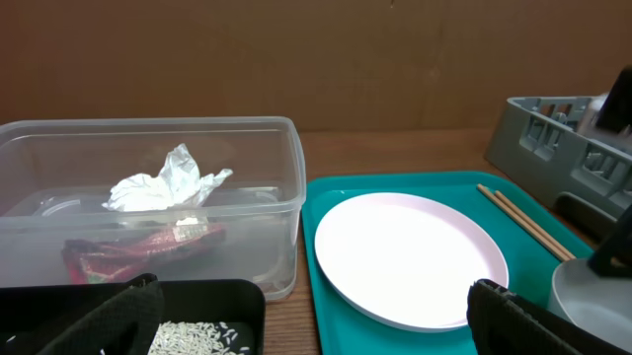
(1) Estimate how far from the lens the surface at (372, 150) is. [cm]
Solution: about 56.6 cm
(2) How far is the surface at (581, 190) to the surface at (409, 95)? [cm]
Solution: about 31.9 cm
(3) Am I right that the surface at (581, 190) is closer to the camera than the surface at (65, 307), or not? Write 1 for yes and 0 for no.
Solution: 0
